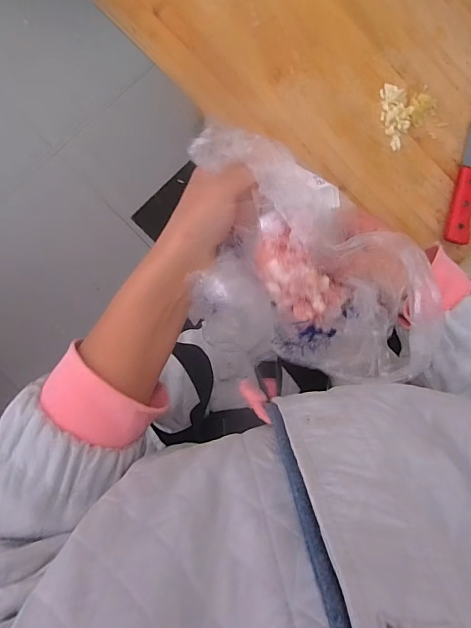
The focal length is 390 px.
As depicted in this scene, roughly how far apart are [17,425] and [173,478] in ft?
0.339

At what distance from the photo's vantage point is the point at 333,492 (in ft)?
0.577

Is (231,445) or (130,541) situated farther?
(231,445)

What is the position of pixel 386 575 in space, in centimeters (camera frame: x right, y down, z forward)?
(5.4, 8.8, 14.8)

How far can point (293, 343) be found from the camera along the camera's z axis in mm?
292

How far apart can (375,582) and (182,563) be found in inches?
3.26

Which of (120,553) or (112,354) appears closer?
(120,553)

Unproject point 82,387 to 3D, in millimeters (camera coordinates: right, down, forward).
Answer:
(-92, 41, 259)

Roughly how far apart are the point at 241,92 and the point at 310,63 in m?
0.096

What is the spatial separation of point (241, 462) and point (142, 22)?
47.1 cm

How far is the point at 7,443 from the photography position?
0.255m

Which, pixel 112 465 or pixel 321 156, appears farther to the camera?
pixel 321 156

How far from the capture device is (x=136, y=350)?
267 millimetres

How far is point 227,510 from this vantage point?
21.0cm

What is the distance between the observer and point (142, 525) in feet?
0.659

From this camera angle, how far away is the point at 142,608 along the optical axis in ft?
0.561

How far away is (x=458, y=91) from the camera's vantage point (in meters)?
0.435

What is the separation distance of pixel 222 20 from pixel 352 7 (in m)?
0.164

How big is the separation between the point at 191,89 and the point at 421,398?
0.404 metres

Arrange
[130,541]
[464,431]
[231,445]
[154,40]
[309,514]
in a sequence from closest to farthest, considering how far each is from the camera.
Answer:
[309,514]
[130,541]
[464,431]
[231,445]
[154,40]

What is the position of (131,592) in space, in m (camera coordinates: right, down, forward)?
(-0.038, 0.104, 0.174)

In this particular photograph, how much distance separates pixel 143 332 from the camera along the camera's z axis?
26.5cm

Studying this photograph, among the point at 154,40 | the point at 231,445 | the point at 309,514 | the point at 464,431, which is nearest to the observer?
the point at 309,514
